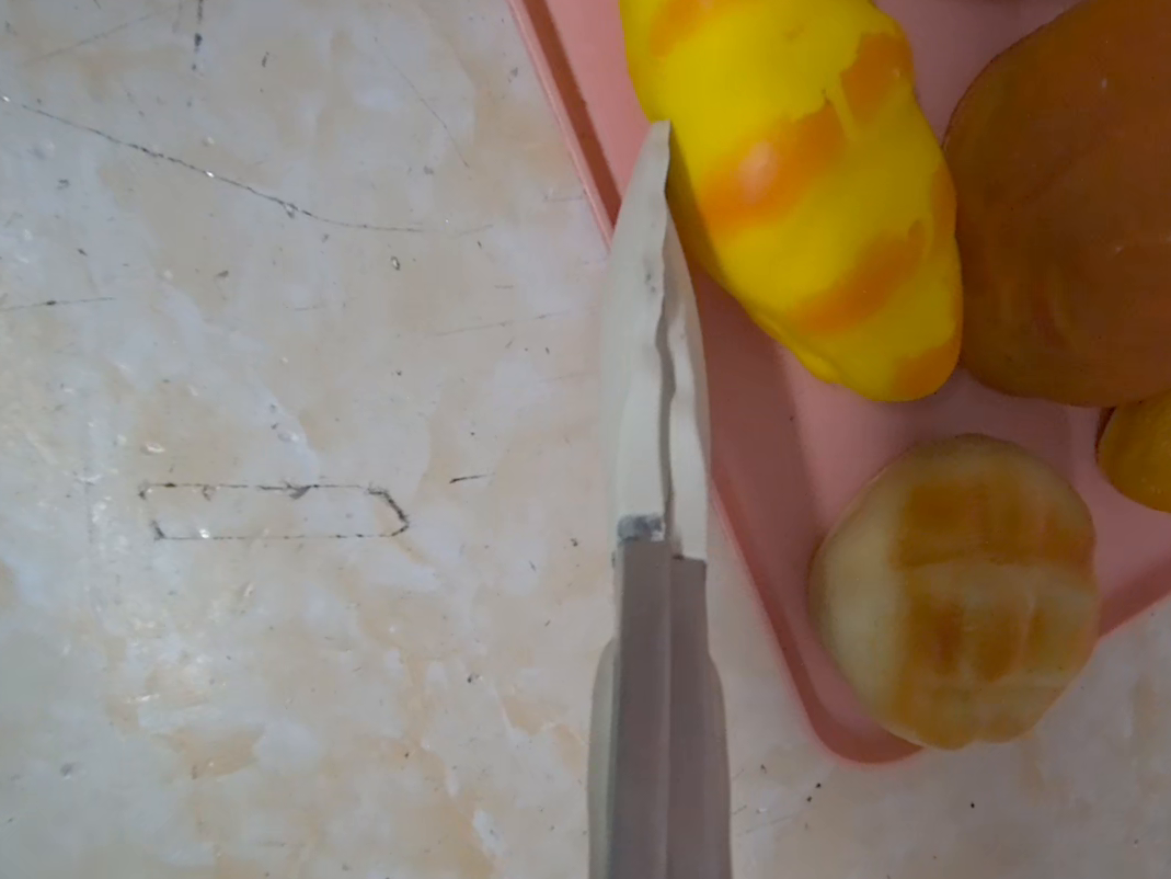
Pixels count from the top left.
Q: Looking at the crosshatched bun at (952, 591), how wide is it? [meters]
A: ~0.070 meters.
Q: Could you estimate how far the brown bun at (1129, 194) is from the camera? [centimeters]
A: ~15.9 centimeters.
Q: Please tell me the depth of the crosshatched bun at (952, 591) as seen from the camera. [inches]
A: ~7.2 inches.
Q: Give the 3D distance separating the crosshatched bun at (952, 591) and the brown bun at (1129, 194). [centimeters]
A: ~8.9 centimeters.
